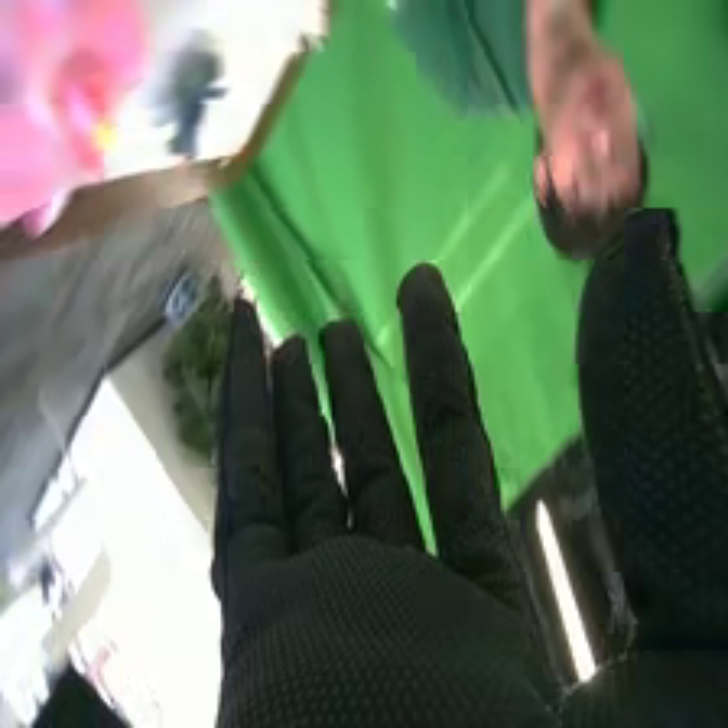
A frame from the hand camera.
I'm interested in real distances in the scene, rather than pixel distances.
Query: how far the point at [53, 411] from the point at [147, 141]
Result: Approx. 2.36 m
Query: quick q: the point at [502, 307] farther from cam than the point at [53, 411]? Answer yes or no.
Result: No
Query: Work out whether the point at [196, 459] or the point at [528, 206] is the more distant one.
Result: The point at [196, 459]
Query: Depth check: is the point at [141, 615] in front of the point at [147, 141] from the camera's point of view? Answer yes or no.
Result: No
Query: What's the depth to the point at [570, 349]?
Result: Approx. 1.31 m
